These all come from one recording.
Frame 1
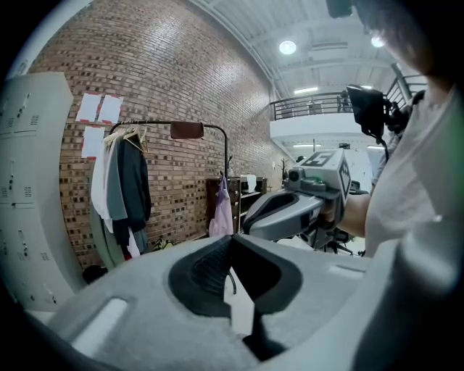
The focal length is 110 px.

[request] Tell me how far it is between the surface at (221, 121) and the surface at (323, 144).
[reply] It's about 4.39 m.
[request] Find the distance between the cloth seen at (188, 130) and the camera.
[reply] Roughly 0.80 m from the viewpoint.
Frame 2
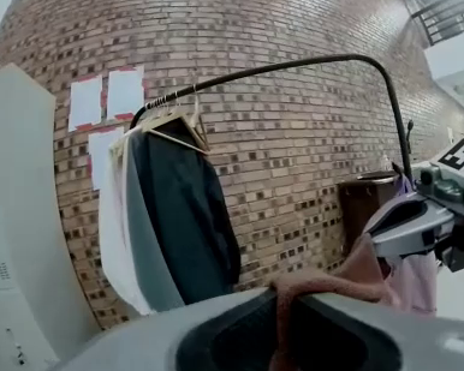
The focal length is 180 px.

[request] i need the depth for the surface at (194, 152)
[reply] That's 0.76 m.
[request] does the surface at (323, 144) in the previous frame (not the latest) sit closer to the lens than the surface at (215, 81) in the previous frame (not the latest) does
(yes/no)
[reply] no
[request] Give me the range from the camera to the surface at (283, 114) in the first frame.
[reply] About 3.56 m.
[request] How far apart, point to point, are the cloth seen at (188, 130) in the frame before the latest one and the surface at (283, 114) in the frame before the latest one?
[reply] About 4.23 m.
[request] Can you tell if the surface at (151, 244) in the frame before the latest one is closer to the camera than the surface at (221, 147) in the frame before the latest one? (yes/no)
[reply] yes
